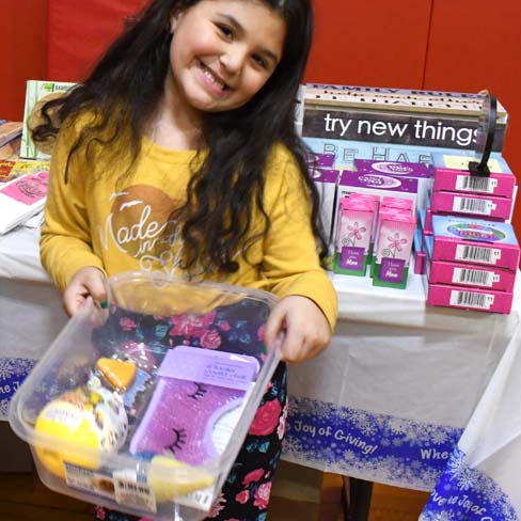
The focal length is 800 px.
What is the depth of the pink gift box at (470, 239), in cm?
102.5
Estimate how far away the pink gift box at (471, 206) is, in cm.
106.4
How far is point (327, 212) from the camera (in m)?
1.114
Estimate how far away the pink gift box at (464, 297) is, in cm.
105.6
